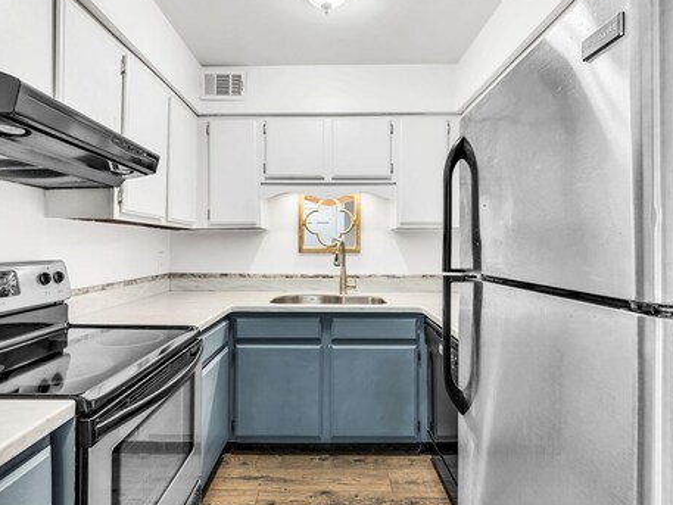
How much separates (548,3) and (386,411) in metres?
2.07

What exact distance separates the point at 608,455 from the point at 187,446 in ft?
4.70

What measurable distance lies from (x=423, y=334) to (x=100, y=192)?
1.76 meters

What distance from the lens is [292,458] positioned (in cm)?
263

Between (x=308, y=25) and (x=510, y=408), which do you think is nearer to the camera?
(x=510, y=408)

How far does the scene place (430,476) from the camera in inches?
96.6

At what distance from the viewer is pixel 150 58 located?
2.23 m

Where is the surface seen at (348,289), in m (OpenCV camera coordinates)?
(0.08, 0.25, 3.25)

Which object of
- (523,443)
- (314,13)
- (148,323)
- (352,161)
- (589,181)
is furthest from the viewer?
(352,161)

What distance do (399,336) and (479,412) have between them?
4.88 ft

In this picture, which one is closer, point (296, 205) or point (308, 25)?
point (308, 25)

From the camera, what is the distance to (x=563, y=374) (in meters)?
0.79

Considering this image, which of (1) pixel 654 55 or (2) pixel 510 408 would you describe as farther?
(2) pixel 510 408

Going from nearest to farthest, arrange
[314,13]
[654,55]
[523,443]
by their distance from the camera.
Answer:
[654,55] → [523,443] → [314,13]

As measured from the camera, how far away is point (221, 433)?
2485 millimetres

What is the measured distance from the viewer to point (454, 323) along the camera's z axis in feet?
6.87

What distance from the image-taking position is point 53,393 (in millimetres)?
1037

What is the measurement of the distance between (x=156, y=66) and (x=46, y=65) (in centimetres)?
91

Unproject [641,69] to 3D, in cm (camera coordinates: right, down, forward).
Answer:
(38, -23, 60)

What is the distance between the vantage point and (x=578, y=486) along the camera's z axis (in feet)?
2.46

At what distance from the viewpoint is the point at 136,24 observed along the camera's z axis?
6.74 ft

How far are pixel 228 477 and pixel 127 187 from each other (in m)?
1.52

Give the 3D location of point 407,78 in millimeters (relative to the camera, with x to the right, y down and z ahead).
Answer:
(450, -1112, 3021)
